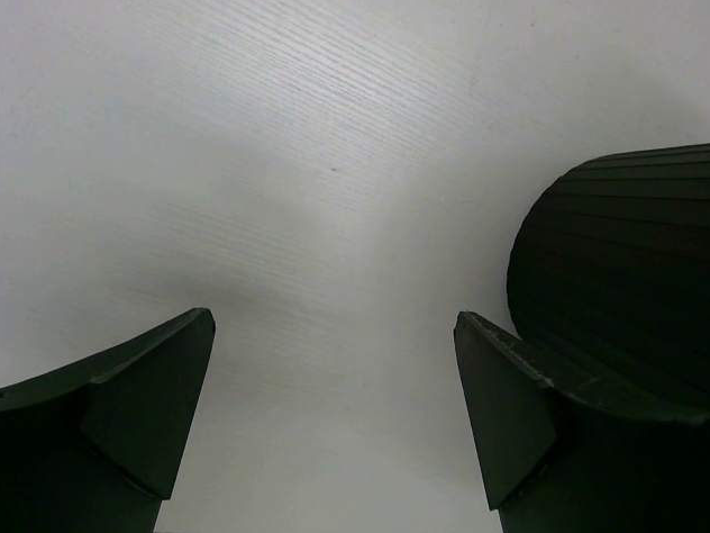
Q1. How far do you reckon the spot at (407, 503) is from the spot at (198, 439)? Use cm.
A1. 18.5 centimeters.

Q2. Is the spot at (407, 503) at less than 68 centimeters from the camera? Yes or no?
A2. Yes.

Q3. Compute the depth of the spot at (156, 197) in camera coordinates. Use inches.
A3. 10.6 inches.

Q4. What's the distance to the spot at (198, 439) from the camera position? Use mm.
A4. 311 millimeters.

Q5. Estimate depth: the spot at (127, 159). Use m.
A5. 0.260 meters.

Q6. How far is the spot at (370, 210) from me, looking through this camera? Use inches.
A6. 12.0 inches.

